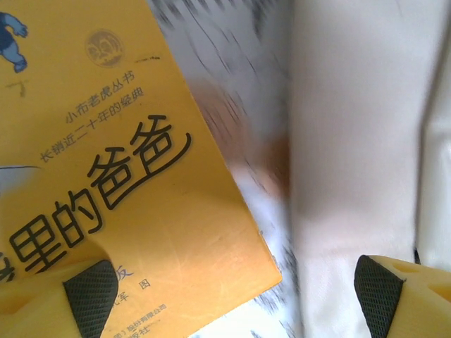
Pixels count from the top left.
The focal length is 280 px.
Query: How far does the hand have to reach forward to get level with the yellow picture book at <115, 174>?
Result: That'd be 0.007m.
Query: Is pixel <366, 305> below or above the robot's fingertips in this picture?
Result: Pixel <366, 305> appears below the robot's fingertips in the picture.
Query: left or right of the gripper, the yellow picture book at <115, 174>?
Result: Going by the photo, left.
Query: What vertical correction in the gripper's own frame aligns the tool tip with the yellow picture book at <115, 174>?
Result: Move 0.033m up.
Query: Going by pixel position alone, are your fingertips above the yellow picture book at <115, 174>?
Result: No.
